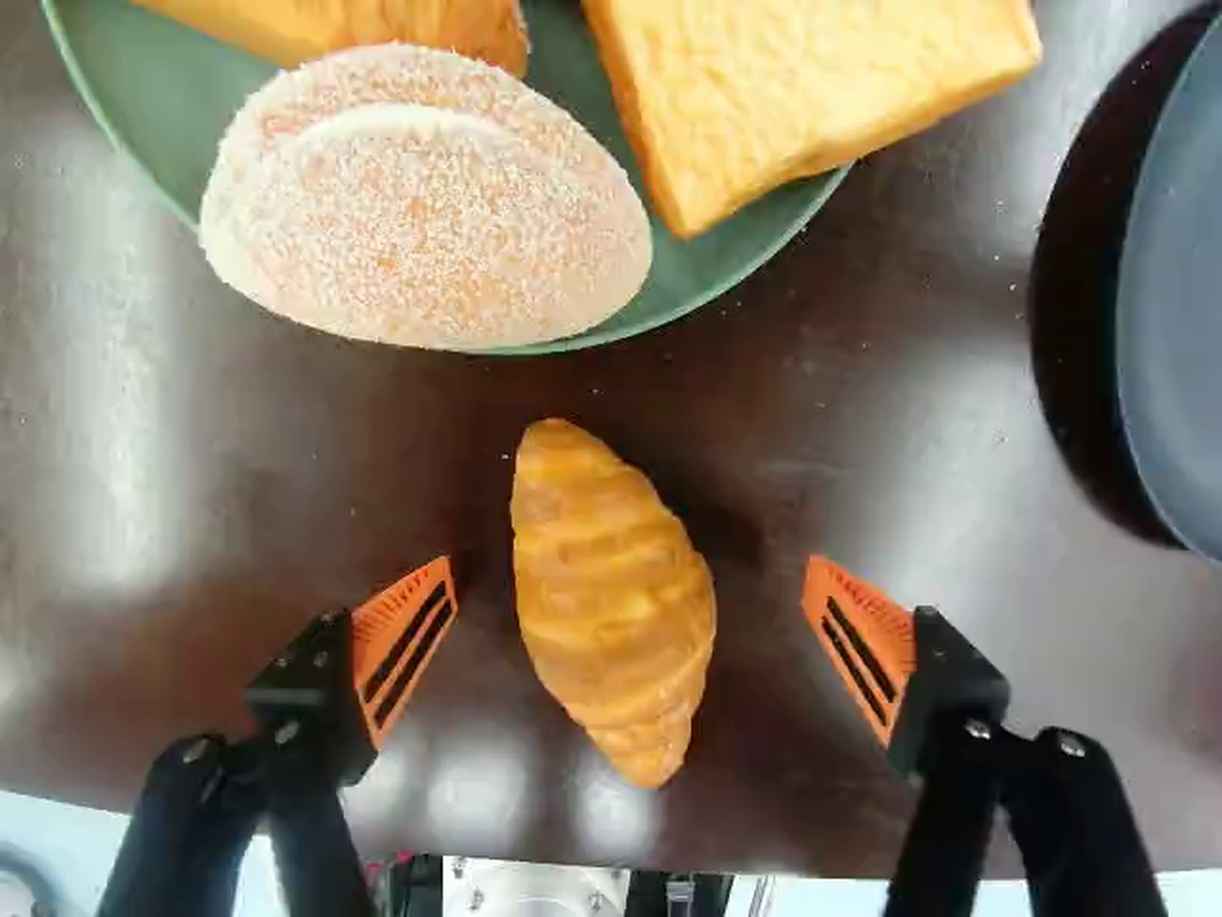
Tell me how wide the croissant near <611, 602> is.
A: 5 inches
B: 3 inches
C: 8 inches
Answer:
B: 3 inches
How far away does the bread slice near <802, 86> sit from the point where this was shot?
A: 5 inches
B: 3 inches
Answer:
A: 5 inches
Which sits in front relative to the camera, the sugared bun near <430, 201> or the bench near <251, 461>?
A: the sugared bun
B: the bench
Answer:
A: the sugared bun
